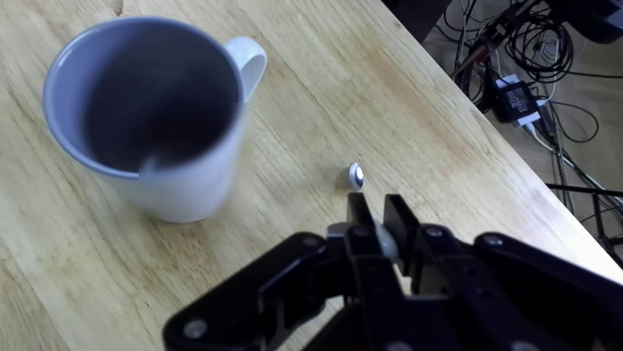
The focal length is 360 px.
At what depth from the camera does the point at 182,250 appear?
0.860 feet

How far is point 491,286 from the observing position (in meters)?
0.092

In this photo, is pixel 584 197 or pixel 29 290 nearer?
pixel 29 290

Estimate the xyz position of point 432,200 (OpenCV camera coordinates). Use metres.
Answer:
(0.107, 0.020, 0.319)

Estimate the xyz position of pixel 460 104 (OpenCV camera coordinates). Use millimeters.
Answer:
(149, -73, 361)

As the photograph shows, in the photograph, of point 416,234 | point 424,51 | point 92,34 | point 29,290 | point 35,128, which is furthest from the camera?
point 424,51

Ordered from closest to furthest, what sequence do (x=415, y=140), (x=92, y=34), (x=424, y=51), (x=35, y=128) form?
(x=92, y=34)
(x=35, y=128)
(x=415, y=140)
(x=424, y=51)

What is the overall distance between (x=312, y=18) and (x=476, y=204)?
9.43 inches

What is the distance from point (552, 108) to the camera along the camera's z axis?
1.313 m

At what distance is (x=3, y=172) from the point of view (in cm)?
25.5

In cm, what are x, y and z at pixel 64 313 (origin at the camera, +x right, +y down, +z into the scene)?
(-16.4, 8.9, 23.5)

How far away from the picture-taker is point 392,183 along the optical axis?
1.036 feet

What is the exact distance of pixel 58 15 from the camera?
302 mm

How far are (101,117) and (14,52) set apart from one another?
0.561 feet

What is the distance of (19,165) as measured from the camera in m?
0.258

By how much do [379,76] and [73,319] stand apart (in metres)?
0.317

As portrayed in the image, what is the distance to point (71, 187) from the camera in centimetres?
26.1

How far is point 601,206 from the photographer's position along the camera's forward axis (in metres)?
1.197

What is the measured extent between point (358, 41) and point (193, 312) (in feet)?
1.081

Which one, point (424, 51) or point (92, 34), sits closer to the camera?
point (92, 34)

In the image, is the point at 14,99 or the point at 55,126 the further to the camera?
the point at 14,99

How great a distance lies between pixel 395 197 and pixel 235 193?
0.516ft

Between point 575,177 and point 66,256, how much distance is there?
146.3 centimetres
